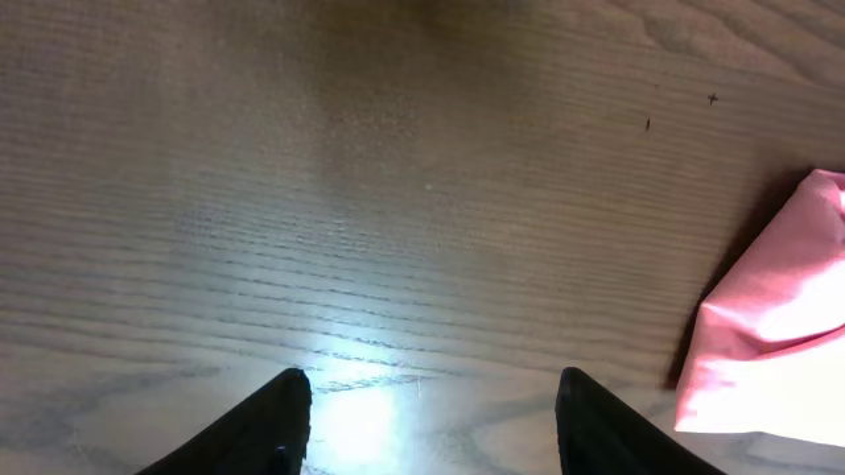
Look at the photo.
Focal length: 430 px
Q1. How far must you still advance to be level with the pink fabric at (761, 380)? No need to be exact.
A1. 0.11m

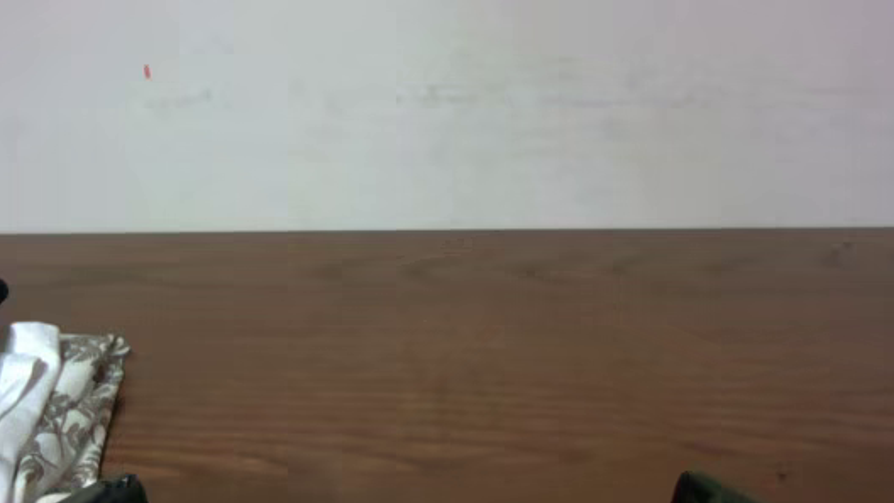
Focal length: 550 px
Q2. How far must you still advance to be level with the thin fabric at (17, 439)? No need to be exact.
A2. 0.14m

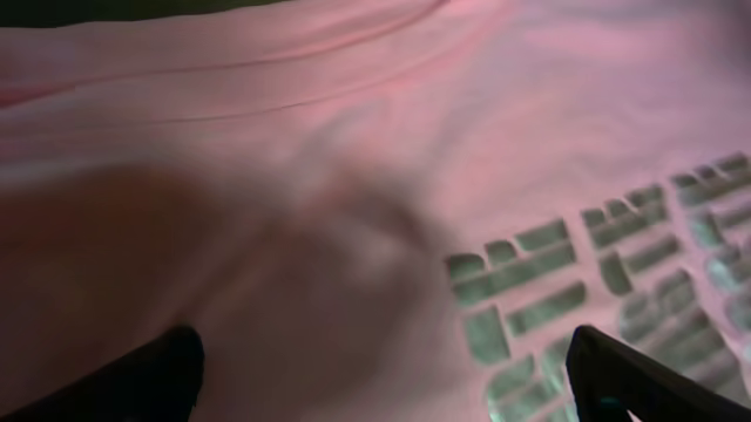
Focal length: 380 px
Q3. How far must you still advance to be level with the T-shirt at (381, 185)? No need to be exact.
A3. 0.05m

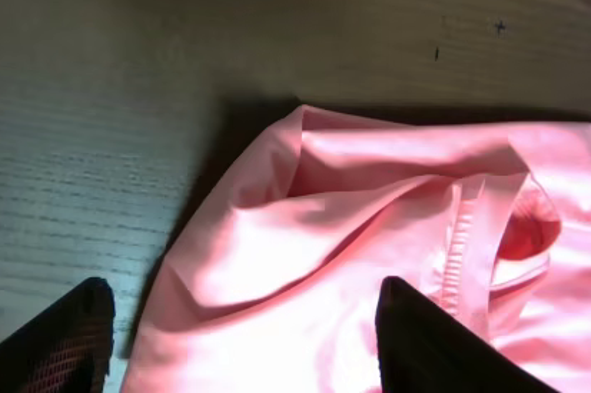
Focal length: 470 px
Q4. How far must you still advance to be level with the pink cloth at (524, 216)? No need to be exact.
A4. 0.12m

